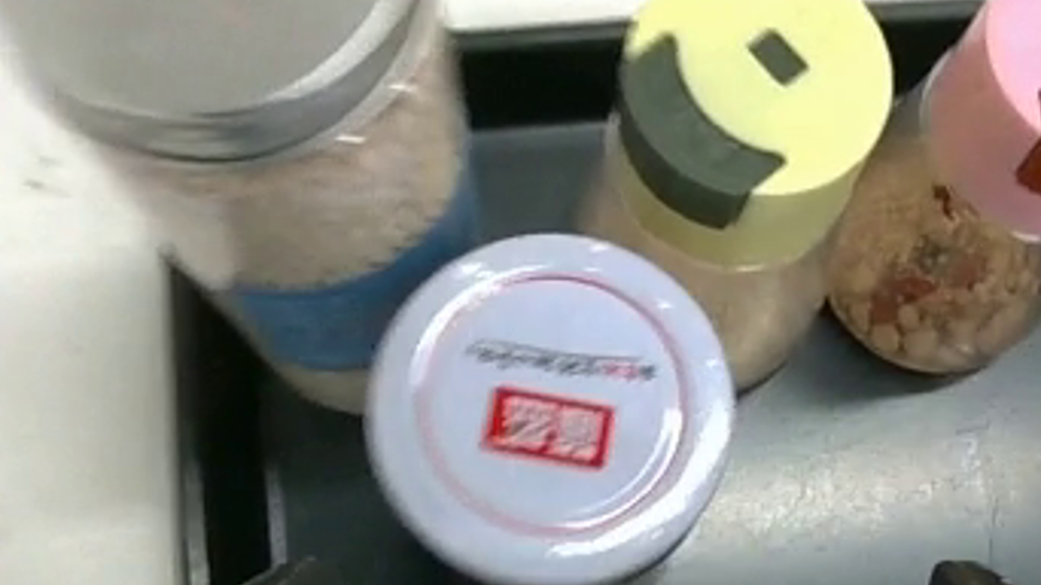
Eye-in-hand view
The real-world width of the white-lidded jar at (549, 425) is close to sixty-one millimetres.
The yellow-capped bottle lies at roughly two hundred one millimetres from the camera.
